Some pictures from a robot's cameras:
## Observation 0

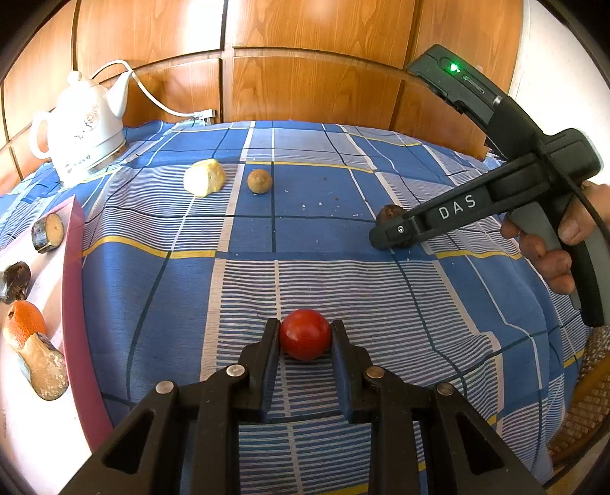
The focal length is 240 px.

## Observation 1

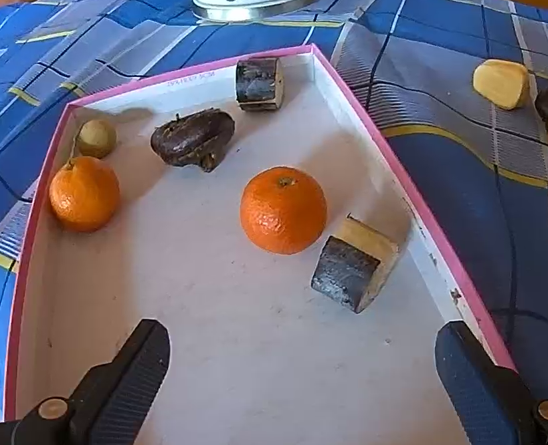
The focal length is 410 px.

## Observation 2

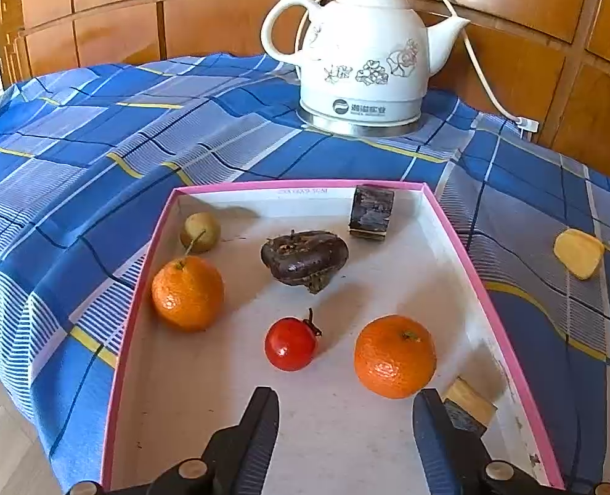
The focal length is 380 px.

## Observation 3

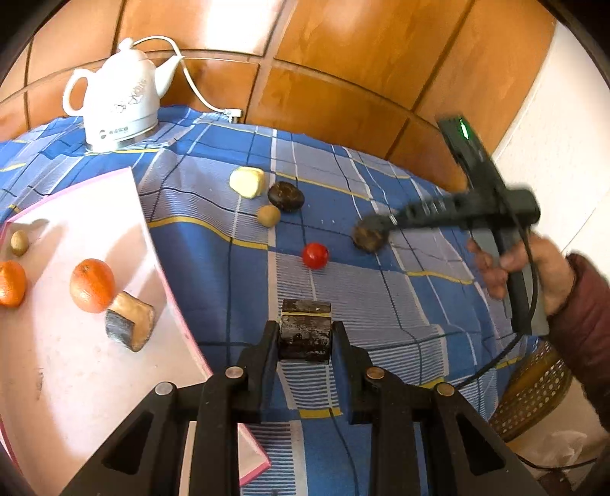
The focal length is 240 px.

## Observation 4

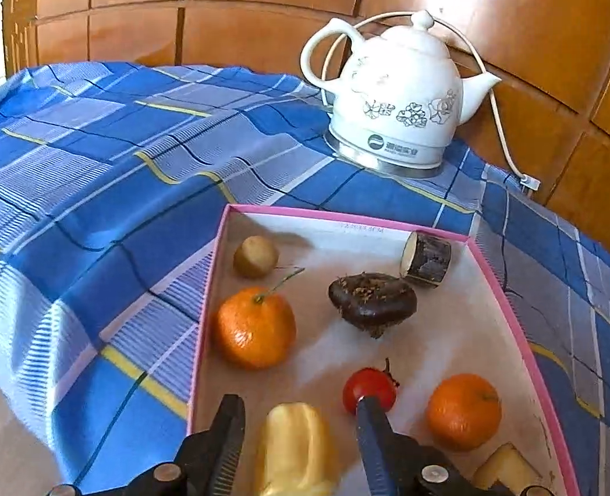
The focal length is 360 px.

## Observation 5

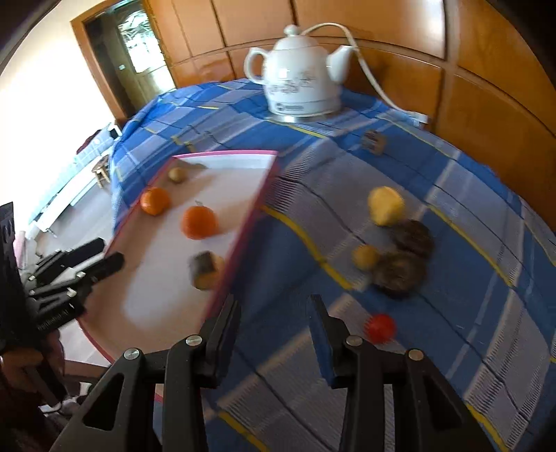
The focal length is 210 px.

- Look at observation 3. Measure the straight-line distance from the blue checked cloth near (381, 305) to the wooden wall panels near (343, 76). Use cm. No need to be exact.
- 49 cm
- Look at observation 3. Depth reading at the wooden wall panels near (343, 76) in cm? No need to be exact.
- 39 cm
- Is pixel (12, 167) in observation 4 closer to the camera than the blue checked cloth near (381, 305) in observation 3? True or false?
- false
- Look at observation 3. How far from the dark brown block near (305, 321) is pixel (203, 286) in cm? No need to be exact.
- 9 cm
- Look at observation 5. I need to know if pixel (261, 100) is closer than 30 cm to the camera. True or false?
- false
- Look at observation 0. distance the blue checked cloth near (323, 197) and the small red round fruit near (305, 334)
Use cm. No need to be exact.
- 16 cm
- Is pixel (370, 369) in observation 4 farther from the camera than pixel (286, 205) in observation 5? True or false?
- false
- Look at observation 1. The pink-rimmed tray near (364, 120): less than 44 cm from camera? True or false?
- true
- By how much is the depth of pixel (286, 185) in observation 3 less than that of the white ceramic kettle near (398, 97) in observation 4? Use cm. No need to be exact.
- 7 cm
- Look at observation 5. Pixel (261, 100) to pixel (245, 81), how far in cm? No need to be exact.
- 30 cm
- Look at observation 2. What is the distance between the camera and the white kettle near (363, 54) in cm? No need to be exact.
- 35 cm
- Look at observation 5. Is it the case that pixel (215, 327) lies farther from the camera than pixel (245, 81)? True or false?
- false
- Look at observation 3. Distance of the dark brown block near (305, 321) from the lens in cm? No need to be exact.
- 11 cm
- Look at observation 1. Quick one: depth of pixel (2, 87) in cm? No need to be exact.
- 39 cm
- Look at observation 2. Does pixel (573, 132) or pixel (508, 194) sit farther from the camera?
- pixel (573, 132)
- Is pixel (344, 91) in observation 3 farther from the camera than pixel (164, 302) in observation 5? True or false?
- true
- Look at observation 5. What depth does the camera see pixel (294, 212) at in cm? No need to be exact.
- 21 cm
